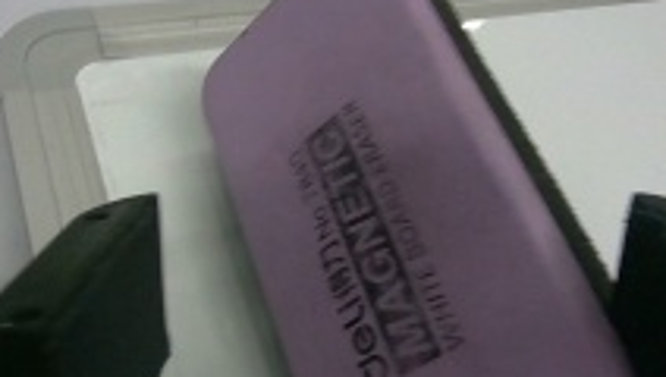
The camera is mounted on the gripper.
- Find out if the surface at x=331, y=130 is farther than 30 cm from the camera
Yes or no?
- no
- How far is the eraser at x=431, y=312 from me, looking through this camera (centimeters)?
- Close to 9.6 cm.
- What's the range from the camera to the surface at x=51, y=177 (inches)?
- I'd say 5.6 in.
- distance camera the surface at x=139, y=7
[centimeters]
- It's 17.7 cm away.
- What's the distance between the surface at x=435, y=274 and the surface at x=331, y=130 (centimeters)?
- About 3.2 cm apart.
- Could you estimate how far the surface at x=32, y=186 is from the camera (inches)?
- 5.6 in.
